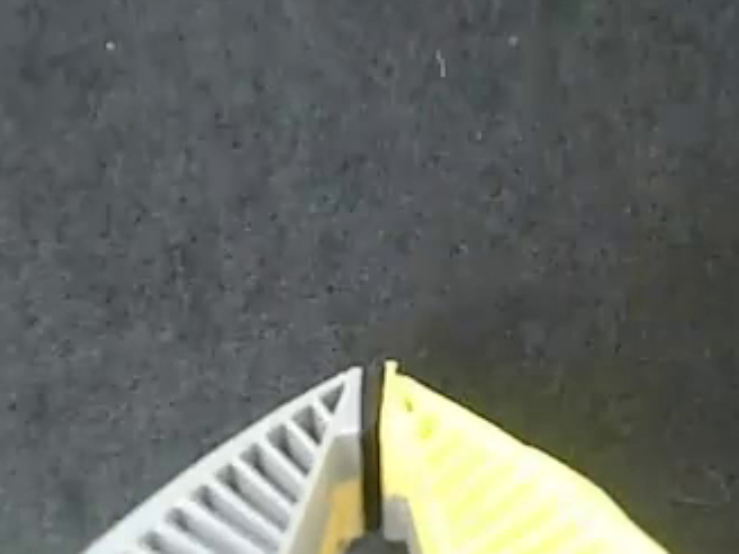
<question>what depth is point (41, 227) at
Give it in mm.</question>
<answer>144</answer>
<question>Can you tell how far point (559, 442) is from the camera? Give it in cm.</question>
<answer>13.3</answer>
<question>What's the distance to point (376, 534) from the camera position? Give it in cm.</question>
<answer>13.5</answer>
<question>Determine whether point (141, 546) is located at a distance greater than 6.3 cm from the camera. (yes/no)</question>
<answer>Yes.</answer>
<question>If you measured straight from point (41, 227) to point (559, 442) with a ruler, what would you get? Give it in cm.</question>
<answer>7.6</answer>
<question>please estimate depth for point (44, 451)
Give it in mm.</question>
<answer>142</answer>
